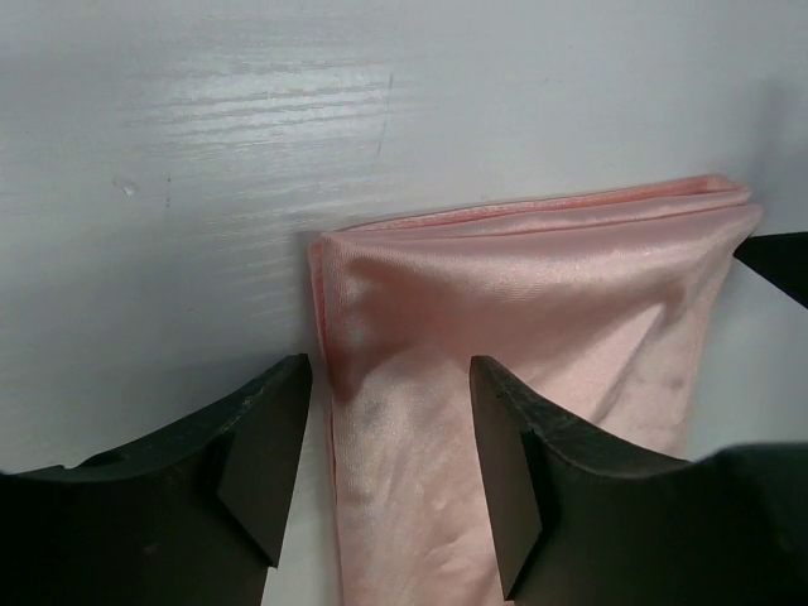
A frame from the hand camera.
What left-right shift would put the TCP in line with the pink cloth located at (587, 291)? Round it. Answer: 8 cm right
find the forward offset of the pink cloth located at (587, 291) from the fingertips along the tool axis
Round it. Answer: about 5 cm
